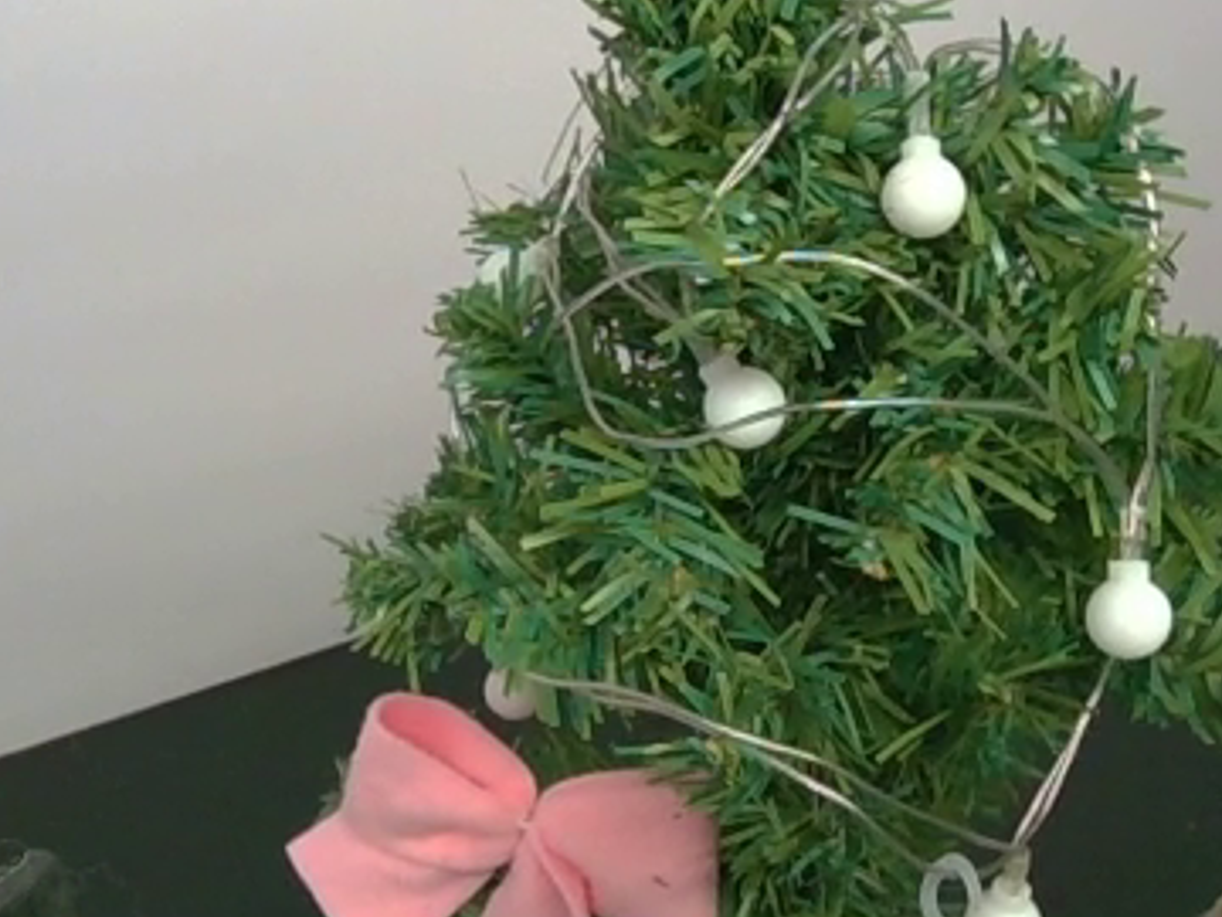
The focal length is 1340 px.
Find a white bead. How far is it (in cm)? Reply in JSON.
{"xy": [924, 191], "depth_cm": 24.1}
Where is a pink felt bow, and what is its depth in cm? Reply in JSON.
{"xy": [439, 810], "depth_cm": 31.4}
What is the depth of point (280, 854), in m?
0.598
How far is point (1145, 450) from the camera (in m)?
0.244
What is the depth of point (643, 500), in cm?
24.4
